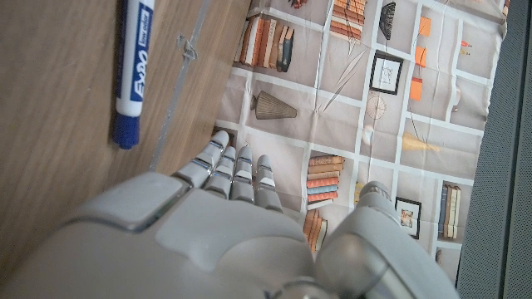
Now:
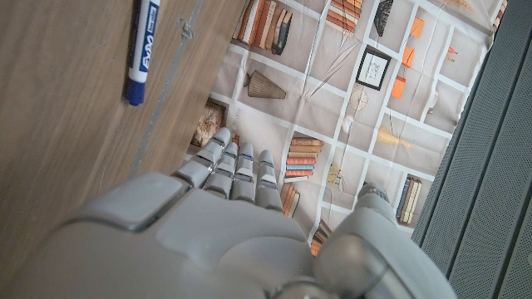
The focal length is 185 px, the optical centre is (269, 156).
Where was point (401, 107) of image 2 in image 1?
[423, 109]
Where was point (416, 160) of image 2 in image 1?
[449, 165]
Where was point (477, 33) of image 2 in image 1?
[488, 23]
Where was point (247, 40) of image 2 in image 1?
[249, 61]
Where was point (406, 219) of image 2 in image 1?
[450, 234]
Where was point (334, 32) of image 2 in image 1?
[340, 42]
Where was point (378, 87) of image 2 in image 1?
[395, 91]
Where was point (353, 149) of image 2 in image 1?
[378, 162]
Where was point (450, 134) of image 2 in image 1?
[480, 131]
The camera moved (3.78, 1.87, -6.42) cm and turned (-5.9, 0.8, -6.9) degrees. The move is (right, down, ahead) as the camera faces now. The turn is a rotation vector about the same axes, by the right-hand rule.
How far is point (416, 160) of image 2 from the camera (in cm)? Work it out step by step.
Same point in image 1: (449, 165)
Lens distortion: small
Corrected for the turn = (449, 165) rotated by (5.9, -0.8, 6.9) degrees = (442, 167)
Parallax in x = 442 - 416 = 26 px
Pixels from centre = 442 - 269 = 173 px
Depth = (focal length * move right - pixels from centre * move ahead) / parallax = (185 * 3.78 - 173 * (-6.42)) / 26 = (699.3 - (-1110.66)) / 26 = 1809.96 / 26 = 69.6 cm
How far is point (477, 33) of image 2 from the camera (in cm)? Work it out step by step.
Same point in image 1: (488, 23)
Lens distortion: small, but non-square pixels can throw off triangulation
Depth by eye: about 65.6 cm
